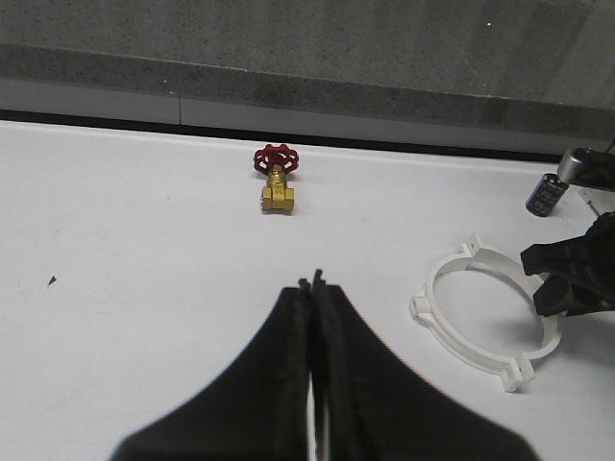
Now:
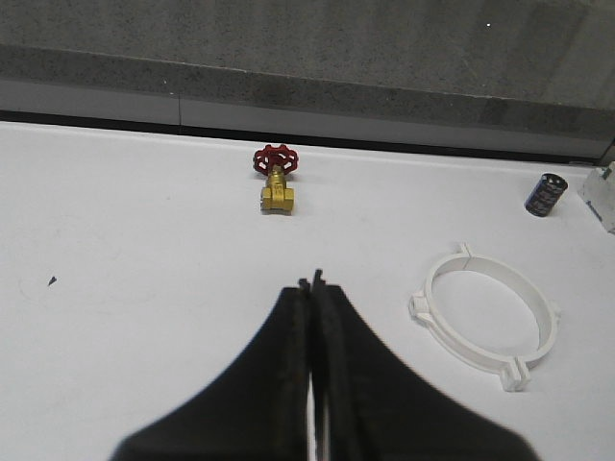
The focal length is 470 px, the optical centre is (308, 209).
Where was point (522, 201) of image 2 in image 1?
[523, 201]
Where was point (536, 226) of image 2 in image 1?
[537, 225]
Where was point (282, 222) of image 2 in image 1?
[282, 222]
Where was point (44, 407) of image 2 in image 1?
[44, 408]
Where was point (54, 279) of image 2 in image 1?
[53, 279]
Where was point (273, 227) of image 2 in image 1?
[273, 227]
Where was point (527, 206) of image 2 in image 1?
[527, 206]
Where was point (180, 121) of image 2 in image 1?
[180, 120]
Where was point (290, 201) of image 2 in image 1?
[291, 201]
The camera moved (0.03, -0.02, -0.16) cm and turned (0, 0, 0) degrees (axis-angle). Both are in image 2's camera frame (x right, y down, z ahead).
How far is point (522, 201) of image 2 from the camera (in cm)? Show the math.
In image 1: (523, 201)
Lens distortion: small
Corrected for the turn = (523, 201) rotated by (0, 0, 0) degrees = (523, 201)
Disparity in x = 523 − 522 = 1 px, too small to triangulate
Depth ≈ 60.0 cm
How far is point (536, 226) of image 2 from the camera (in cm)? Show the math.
In image 1: (537, 225)
Lens distortion: small
Corrected for the turn = (537, 225) rotated by (0, 0, 0) degrees = (537, 225)
Disparity in x = 537 − 536 = 1 px, too small to triangulate
Depth ≈ 56.7 cm
